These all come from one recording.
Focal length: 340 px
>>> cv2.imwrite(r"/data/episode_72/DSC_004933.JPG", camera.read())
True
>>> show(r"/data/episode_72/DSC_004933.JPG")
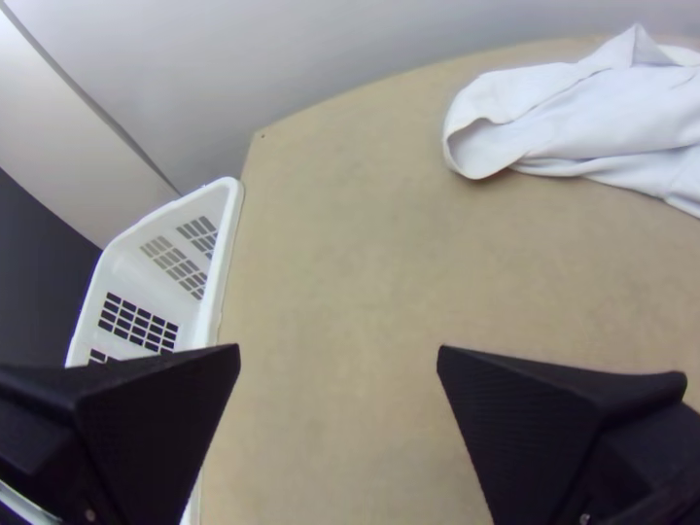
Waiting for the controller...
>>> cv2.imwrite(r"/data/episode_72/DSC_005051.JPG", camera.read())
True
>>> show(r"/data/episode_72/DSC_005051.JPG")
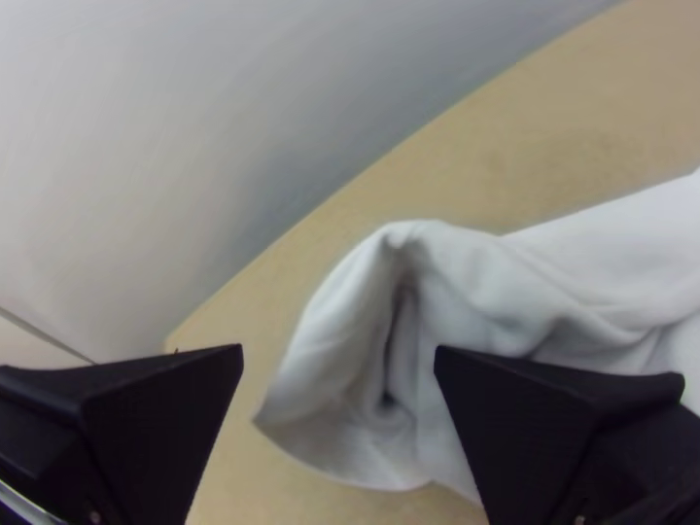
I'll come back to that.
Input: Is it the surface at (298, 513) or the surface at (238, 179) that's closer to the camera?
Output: surface at (298, 513)
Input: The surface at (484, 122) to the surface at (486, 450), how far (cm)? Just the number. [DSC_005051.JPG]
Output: 18.0
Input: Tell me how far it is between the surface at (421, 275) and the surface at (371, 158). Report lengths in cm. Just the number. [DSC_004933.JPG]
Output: 17.0
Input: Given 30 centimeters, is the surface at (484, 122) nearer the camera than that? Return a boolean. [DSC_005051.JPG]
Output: true
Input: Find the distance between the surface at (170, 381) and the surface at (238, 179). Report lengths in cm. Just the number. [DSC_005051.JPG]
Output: 31.2
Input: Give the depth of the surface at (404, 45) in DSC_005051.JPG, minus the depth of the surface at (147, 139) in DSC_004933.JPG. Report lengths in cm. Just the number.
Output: -39.2
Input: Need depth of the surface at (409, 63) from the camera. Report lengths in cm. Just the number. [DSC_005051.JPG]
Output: 29.7
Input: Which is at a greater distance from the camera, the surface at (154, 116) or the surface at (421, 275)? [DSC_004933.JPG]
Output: surface at (154, 116)
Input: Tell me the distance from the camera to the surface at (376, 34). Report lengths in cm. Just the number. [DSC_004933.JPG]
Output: 50.7
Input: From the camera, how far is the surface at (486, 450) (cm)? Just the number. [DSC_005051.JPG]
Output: 7.4
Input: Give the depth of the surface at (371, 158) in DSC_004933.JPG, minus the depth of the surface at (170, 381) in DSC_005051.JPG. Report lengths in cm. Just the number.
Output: 31.4
